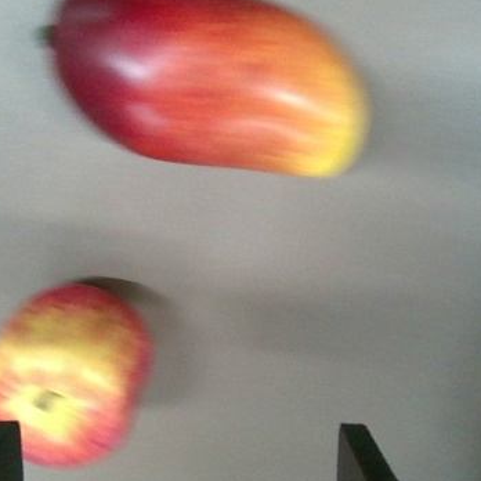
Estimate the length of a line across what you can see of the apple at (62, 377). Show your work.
Actual span ~ 8.1 cm
Opposite edges: (43, 465), (85, 280)
Span in the image = sqrt((85 - 43)**2 + (465 - 280)**2) = 190 px
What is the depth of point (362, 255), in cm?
25.1
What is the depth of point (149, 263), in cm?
26.0
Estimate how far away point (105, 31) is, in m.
0.180
